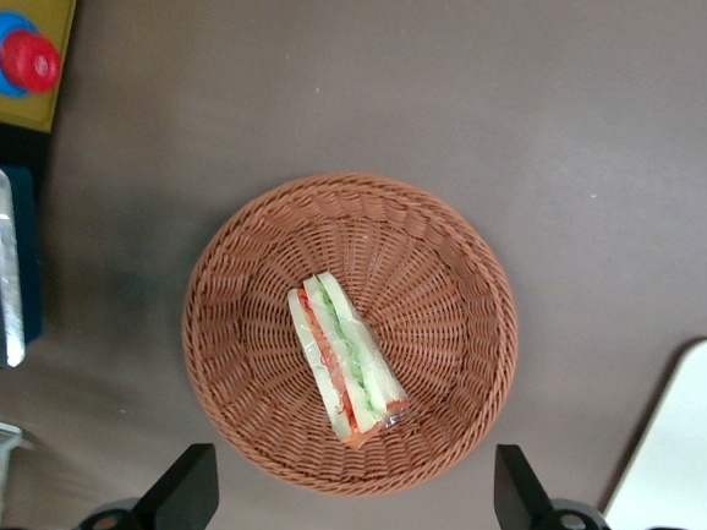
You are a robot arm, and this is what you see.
If the red stop button at pixel (31, 61) slid steadily rightward across the picture while the sandwich stayed put, would their side-to-side gap shrink at first?
yes
If crop_x is updated from the red stop button at pixel (31, 61)'s center x to the sandwich's center x, does the crop move toward the right or left?
right
Which way does the round reddish-brown wicker basket at pixel (245, 257) travel if it's shoved inward, toward the photo's middle, left or right?
right
Which of the red stop button at pixel (31, 61) or the sandwich sits with a smaller gap to the image's upper border?
the red stop button
If the camera turned toward the round reddish-brown wicker basket at pixel (245, 257) and badly overshot, from which edge of the view would the round reddish-brown wicker basket at pixel (245, 257) leave, left or right?
right
